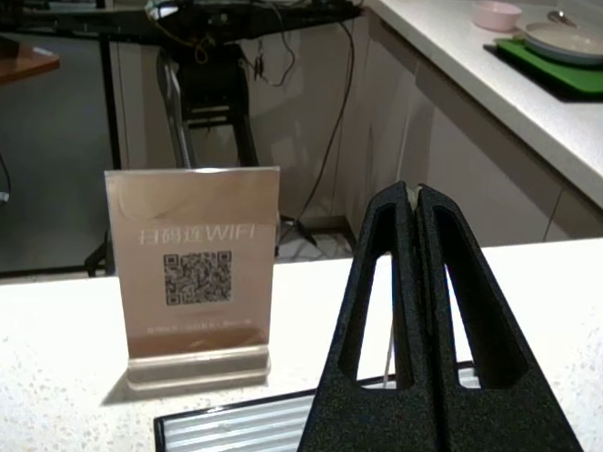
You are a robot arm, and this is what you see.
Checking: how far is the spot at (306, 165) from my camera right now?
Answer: 192.3 centimeters.
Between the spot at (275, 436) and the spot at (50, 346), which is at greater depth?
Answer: The spot at (50, 346).
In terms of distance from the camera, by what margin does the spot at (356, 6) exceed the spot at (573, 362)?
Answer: 98.6 centimeters.
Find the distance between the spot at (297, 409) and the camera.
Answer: 22.5 centimeters.
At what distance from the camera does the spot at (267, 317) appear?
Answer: 43.7 centimeters.
